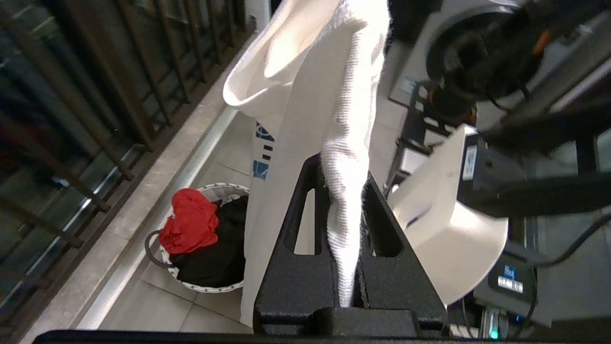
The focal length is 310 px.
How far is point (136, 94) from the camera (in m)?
0.94
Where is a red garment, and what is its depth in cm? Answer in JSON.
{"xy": [187, 234], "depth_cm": 92.3}
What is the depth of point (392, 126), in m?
1.61
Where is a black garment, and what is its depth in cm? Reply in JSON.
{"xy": [211, 266], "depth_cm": 93.0}
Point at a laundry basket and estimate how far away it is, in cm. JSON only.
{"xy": [219, 191], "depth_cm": 104.4}
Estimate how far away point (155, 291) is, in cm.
116.7
